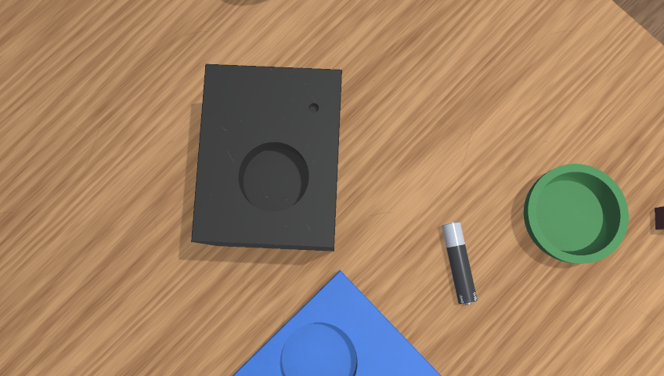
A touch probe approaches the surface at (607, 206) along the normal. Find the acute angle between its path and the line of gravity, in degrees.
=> 74
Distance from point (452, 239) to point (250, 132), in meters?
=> 0.13
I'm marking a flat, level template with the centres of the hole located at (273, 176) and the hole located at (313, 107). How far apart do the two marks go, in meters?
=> 0.04
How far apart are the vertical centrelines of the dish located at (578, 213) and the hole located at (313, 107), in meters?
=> 0.15
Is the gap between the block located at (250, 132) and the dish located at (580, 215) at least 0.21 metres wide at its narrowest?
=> no
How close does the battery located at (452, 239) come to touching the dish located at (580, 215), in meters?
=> 0.03
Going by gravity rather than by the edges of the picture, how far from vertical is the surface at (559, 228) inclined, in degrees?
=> 90
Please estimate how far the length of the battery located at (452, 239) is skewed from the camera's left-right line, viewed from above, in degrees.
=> 79
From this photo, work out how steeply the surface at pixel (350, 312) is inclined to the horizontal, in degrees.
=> 0
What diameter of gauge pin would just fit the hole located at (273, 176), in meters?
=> 0.03
